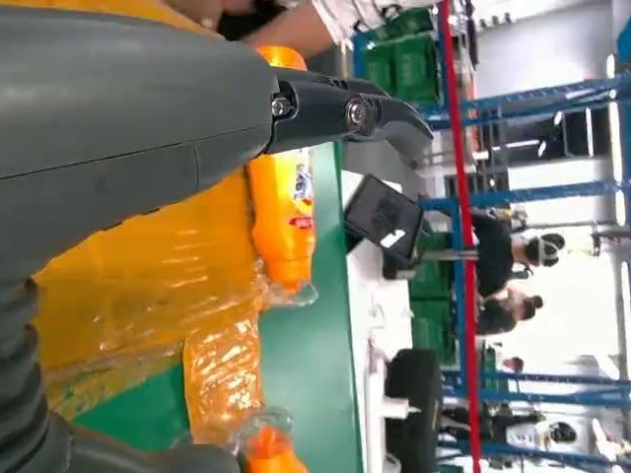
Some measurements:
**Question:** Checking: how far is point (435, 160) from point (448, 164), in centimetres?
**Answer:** 18.5 centimetres

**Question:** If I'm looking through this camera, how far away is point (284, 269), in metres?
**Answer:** 0.518 metres

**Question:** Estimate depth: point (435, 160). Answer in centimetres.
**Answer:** 568.0 centimetres

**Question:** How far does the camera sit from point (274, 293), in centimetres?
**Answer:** 57.4 centimetres

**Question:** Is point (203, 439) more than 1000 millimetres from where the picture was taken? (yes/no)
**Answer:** no

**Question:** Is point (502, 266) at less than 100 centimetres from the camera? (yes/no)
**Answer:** no

